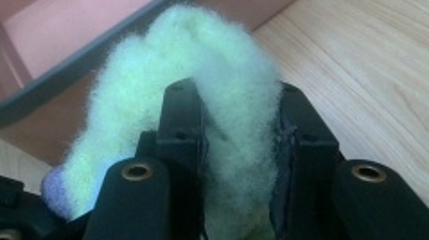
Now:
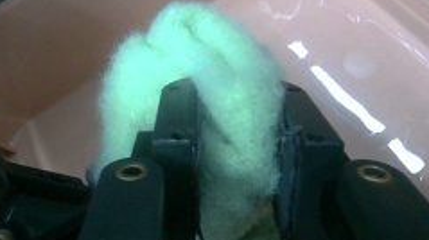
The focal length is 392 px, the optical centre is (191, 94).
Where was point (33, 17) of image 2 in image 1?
out of view
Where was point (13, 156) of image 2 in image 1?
out of view
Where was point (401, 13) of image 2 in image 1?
out of view
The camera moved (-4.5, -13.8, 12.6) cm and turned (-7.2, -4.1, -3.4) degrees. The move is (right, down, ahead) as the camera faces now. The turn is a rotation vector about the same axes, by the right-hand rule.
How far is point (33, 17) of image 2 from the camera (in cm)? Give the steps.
Match in image 1: out of view, so can't triangulate
Estimated depth ≈ 18.5 cm
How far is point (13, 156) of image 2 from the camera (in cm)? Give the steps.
Match in image 1: out of view, so can't triangulate
Estimated depth ≈ 22.5 cm
